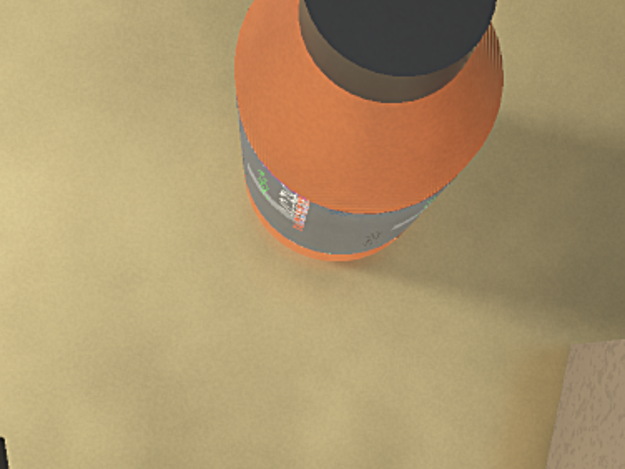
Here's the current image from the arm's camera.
how far apart pixel <97, 436> and the box @ <592, 468>
Estimated: 130 millimeters.
I need to know: is the box @ <592, 468> nearer the camera than the bottle @ <368, 74> is? Answer yes or no.
No.
Find the distance between pixel <343, 74> and the camera.
Roughly 138 millimeters.
For pixel <582, 128> and pixel <404, 200>, how much farther from the camera is the first?
My estimate is 94 millimeters.
Depth of pixel <210, 87> from the viewer?
I'd say 261 millimeters.
